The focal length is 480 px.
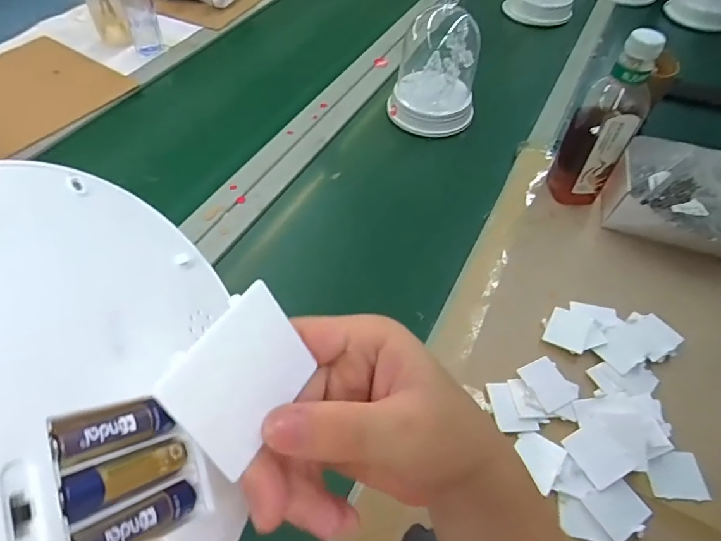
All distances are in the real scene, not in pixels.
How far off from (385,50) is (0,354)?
102.1cm

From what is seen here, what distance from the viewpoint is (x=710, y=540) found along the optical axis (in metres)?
0.444

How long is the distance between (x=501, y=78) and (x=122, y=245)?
109.9cm

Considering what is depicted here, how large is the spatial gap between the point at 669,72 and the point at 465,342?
592mm

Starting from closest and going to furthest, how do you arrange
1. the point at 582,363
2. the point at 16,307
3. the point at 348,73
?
the point at 16,307
the point at 582,363
the point at 348,73

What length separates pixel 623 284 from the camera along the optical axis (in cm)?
71.4

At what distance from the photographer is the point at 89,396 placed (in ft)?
0.490

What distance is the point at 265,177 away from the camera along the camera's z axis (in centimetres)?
75.1

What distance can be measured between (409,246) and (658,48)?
39.2cm

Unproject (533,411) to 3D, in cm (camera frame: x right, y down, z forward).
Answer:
(18.6, 15.2, 51.3)

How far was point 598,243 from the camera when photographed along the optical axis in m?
0.717

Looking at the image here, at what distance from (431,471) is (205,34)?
110.1 cm

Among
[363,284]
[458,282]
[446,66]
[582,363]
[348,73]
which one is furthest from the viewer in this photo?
[348,73]

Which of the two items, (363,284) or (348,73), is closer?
(363,284)

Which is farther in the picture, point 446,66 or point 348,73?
point 348,73

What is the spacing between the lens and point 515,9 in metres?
1.179

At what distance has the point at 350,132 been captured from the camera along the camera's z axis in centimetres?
87.7

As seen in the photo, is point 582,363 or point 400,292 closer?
point 582,363

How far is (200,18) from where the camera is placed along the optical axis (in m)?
1.111

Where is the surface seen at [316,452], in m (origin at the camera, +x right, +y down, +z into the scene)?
(-0.016, 0.067, 0.175)

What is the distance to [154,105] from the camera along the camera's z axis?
0.888 meters

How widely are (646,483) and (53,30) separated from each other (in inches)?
51.77

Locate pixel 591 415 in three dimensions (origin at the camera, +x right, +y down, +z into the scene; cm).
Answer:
(24.1, 15.2, 49.7)
